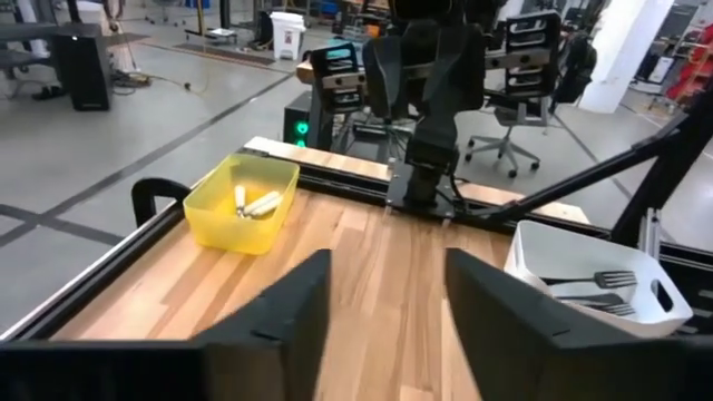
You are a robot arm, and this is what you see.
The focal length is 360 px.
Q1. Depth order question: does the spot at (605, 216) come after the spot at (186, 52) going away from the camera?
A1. nope

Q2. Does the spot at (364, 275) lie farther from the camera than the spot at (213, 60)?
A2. nope

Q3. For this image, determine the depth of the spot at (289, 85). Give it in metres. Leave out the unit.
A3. 4.38

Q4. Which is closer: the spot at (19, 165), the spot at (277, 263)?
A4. spot at (277, 263)

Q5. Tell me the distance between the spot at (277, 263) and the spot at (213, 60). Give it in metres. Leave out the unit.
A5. 5.02

